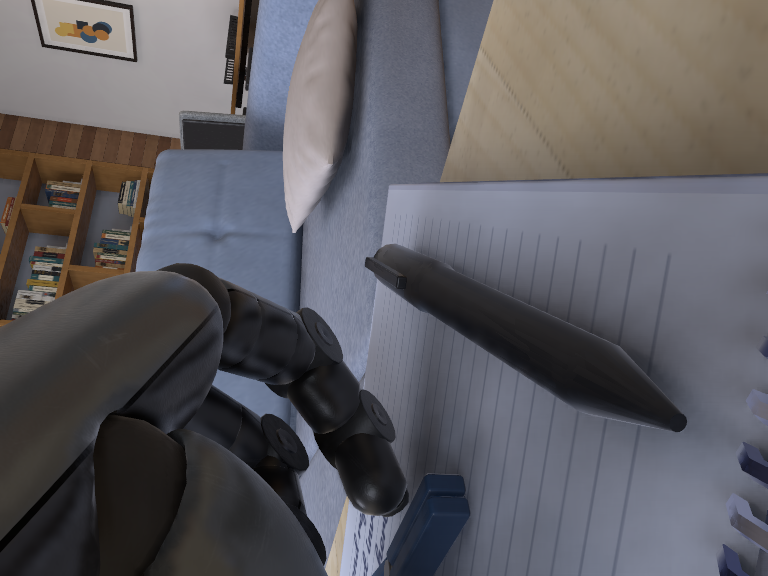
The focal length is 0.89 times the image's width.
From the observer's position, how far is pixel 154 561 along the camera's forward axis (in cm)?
7.8

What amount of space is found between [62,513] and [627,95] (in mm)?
108

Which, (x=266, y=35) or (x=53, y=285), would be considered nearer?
(x=266, y=35)

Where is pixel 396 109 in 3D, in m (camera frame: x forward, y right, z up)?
(1.170, 0.021, 0.303)

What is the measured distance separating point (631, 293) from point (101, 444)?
2.73 inches

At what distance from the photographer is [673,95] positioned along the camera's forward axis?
0.109m

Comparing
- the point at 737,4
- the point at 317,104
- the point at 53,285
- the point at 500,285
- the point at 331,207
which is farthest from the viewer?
the point at 53,285

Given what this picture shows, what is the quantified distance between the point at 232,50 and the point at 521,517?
15.631 feet

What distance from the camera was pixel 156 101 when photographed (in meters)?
5.045

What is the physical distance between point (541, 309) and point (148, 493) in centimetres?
6.9

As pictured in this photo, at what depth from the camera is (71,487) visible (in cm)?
7.2

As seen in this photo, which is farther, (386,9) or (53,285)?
(53,285)

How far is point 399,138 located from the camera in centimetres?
114.1

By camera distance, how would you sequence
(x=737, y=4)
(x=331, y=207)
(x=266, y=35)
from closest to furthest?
(x=737, y=4) < (x=331, y=207) < (x=266, y=35)

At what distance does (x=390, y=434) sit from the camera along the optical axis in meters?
0.178

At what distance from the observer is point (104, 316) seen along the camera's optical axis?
0.099 meters

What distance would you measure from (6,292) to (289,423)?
3.811 metres

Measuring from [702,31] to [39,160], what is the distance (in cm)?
565.2

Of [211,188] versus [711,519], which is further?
[211,188]

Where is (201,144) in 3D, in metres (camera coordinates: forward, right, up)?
(3.632, -0.963, 0.757)

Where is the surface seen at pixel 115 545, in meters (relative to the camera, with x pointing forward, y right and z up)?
(0.076, -0.030, -0.029)

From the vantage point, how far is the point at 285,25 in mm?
1835

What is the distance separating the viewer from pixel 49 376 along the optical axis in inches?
3.18
